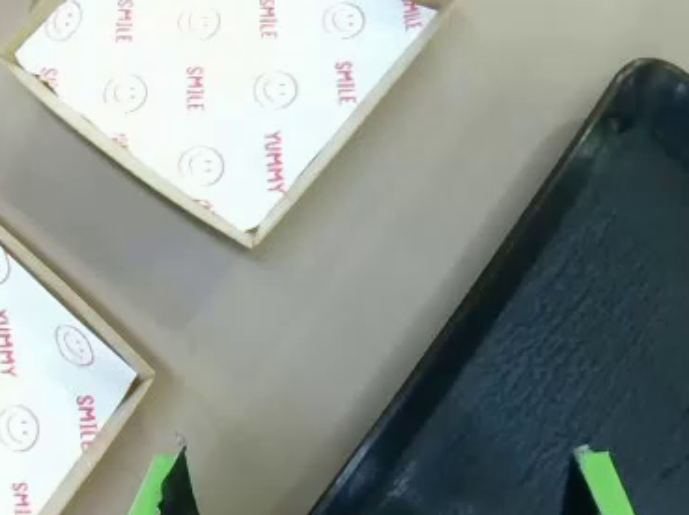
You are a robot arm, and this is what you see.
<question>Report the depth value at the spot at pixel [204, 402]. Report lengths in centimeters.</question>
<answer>24.4 cm</answer>
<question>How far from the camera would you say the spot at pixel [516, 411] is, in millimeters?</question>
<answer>247 mm</answer>
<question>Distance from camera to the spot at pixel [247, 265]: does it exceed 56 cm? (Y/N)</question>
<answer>N</answer>
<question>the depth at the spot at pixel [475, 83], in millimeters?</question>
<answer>280 mm</answer>
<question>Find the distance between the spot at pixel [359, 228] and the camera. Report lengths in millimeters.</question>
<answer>262 mm</answer>
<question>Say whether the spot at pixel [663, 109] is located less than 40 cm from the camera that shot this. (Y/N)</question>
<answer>Y</answer>
